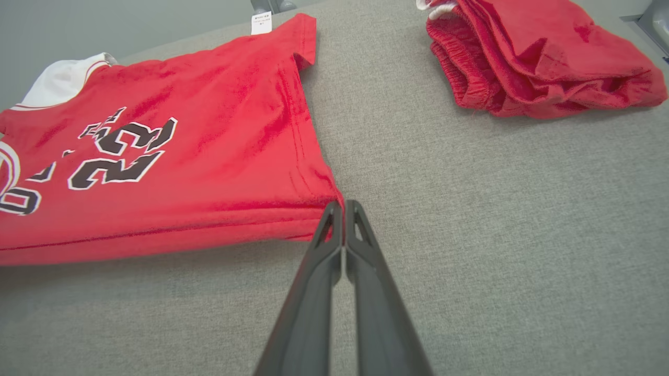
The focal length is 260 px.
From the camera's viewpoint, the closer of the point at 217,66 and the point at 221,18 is the point at 217,66.
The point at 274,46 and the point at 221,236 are 206 millimetres apart.
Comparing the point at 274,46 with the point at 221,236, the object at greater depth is the point at 274,46.
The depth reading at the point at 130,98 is 283 millimetres.
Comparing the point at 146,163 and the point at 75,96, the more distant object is the point at 75,96.
